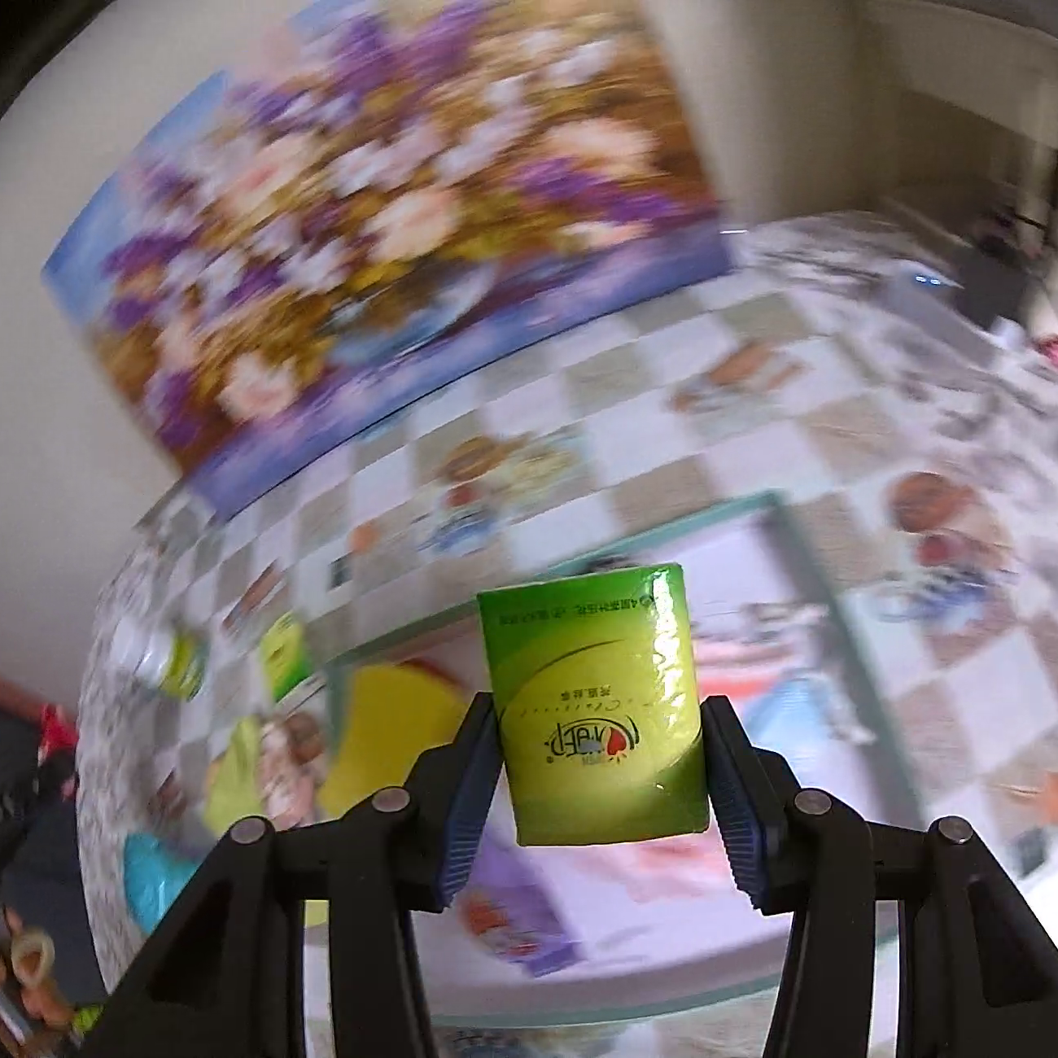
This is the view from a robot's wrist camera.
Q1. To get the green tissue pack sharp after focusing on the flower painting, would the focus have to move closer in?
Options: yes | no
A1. yes

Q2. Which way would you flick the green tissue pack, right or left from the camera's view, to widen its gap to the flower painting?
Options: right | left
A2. right

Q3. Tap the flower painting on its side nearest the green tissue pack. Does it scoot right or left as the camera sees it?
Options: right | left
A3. left

